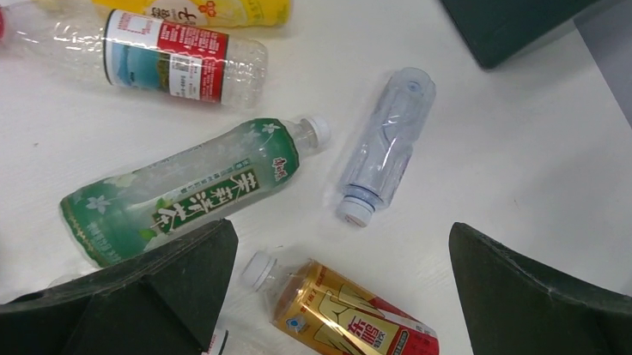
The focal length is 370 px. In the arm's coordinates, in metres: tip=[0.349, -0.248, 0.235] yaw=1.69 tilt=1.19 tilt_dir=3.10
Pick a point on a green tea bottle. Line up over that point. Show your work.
Green tea bottle: at (180, 196)
Where the gripper would land: (272, 260)
Error right in the image ≈ -0.075 m
Error up in the image ≈ 0.044 m
Image right, in the arm's axes = (cos(yaw), sin(yaw)) = (cos(1.69), sin(1.69)) = (-0.119, 0.993)
Image up, in the arm's axes = (-sin(yaw), cos(yaw)) = (-0.993, -0.119)
Move = error right × image right + error up × image up = -0.075 × (-0.119, 0.993) + 0.044 × (-0.993, -0.119) = (-0.035, -0.080) m
New position = tip + move = (0.349, -0.248) + (-0.035, -0.080) = (0.314, -0.328) m
Distance to move = √((-0.035)² + (-0.080)²) = 0.087 m
Lined up before the move (within 0.02 m)? 0.087 ≥ 0.02, so no
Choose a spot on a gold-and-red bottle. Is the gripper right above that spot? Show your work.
Gold-and-red bottle: at (353, 319)
Where the gripper would land: (272, 260)
Error right in the image ≈ 0.066 m
Error up in the image ≈ -0.047 m
Image right, in the arm's axes = (cos(yaw), sin(yaw)) = (cos(1.69), sin(1.69)) = (-0.119, 0.993)
Image up, in the arm's axes = (-sin(yaw), cos(yaw)) = (-0.993, -0.119)
Move = error right × image right + error up × image up = 0.066 × (-0.119, 0.993) + (-0.047) × (-0.993, -0.119) = (0.039, 0.071) m
New position = tip + move = (0.349, -0.248) + (0.039, 0.071) = (0.388, -0.177) m
Distance to move = √(0.039² + 0.071²) = 0.081 m
Lined up (within 0.02 m)? 0.081 ≥ 0.02, so no
